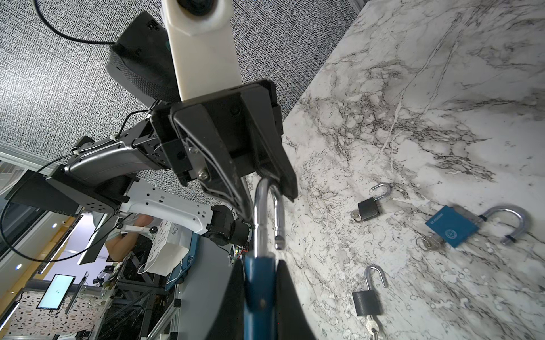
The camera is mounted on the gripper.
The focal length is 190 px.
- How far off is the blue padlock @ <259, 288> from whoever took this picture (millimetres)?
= 74
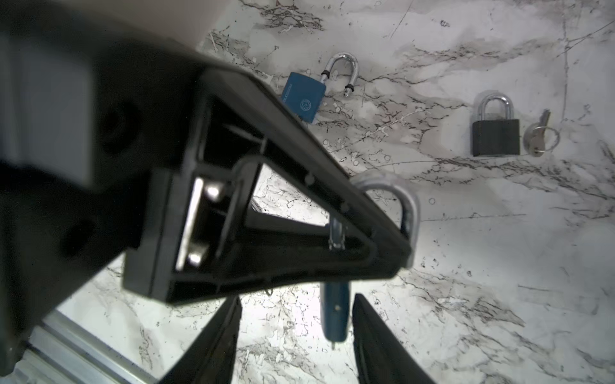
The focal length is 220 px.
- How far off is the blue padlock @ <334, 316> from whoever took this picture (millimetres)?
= 87
